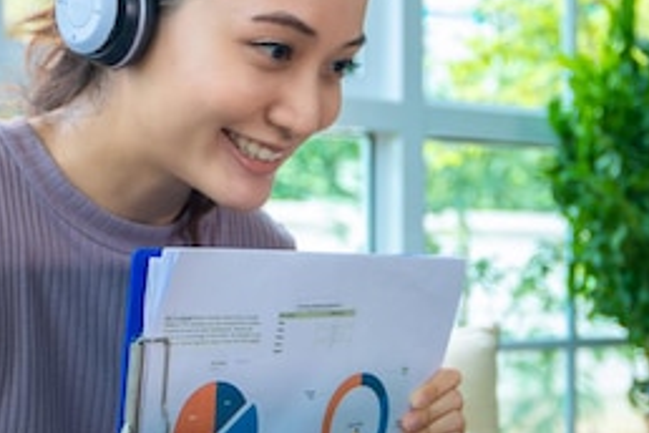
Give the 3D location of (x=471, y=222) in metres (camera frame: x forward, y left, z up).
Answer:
(2.80, -0.31, -0.01)

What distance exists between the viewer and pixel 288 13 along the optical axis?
1.15m

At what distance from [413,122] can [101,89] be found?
1383 millimetres

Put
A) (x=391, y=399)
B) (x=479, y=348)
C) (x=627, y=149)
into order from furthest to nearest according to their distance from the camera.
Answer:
(x=627, y=149)
(x=479, y=348)
(x=391, y=399)

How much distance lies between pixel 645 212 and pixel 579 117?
0.23 metres

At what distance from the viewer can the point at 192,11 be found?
118 centimetres

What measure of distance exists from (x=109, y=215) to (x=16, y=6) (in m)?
0.99

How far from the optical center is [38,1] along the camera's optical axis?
220 centimetres

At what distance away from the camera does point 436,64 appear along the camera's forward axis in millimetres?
2754

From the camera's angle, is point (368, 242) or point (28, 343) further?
point (368, 242)

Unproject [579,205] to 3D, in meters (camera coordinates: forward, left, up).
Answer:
(2.61, -0.50, 0.02)

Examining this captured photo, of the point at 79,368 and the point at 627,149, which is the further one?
the point at 627,149

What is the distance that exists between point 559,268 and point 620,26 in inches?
22.6

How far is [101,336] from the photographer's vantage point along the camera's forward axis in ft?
4.14

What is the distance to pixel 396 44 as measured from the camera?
2.62m

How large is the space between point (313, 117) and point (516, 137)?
1.71 m

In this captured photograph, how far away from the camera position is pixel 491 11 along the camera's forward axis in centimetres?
284

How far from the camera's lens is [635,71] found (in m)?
2.61

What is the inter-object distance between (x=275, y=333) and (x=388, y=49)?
1.73 meters

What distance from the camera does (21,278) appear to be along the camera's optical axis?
1.21 metres

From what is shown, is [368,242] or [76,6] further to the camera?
[368,242]

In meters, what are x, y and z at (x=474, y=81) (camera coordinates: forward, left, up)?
(2.82, -0.31, 0.28)

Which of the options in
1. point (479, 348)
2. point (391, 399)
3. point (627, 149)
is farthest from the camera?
point (627, 149)
